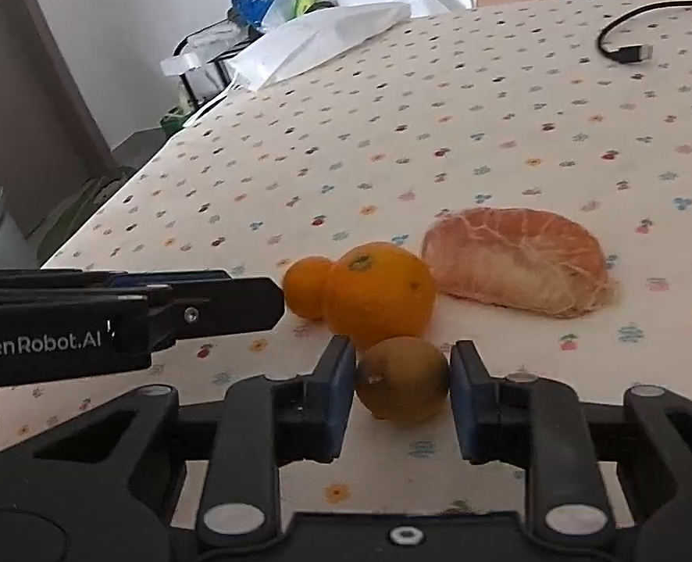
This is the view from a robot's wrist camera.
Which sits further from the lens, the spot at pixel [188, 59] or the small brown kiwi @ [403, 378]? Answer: That's the spot at pixel [188, 59].
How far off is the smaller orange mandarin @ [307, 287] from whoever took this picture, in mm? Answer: Estimated at 221 mm.
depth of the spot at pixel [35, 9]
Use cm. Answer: Looks like 219.4 cm.
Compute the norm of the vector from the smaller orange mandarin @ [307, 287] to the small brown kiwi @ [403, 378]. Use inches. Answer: My estimate is 3.8 in.
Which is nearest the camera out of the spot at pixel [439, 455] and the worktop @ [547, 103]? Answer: The spot at pixel [439, 455].
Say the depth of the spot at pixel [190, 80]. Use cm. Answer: It's roughly 207.1 cm from the lens.
